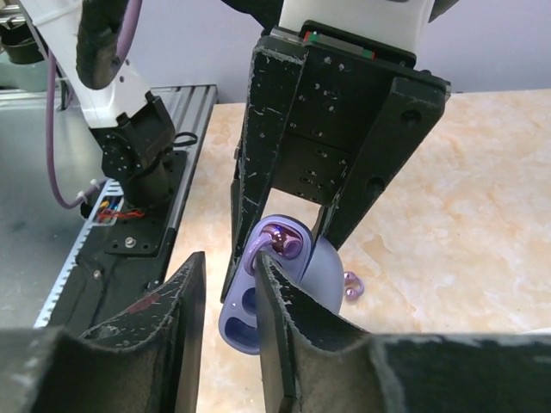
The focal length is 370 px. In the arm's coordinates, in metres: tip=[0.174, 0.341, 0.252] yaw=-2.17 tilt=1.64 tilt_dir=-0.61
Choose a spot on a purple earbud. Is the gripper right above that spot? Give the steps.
Purple earbud: pixel (354, 292)
Spot straight below the gripper: (234, 282)
Error right in the image: about 0.106 m
Error up in the image: about 0.120 m (as if seen from straight overhead; perspective puts the point's pixel below the landing spot)
Image right, in the arm's axes = (cos(yaw), sin(yaw)) = (cos(-2.17), sin(-2.17)) = (-0.564, -0.826)
Image up, in the arm's axes = (-sin(yaw), cos(yaw)) = (0.826, -0.564)
Move = error right * image right + error up * image up = 0.106 * (-0.564, -0.826) + 0.120 * (0.826, -0.564) = (0.039, -0.155) m
New position = tip + move = (0.174, 0.341) + (0.039, -0.155) = (0.213, 0.186) m
Distance to move = sqrt(0.039^2 + (-0.155)^2) = 0.160 m
Lined up (within 0.02 m)? 0.160 >= 0.02, so no
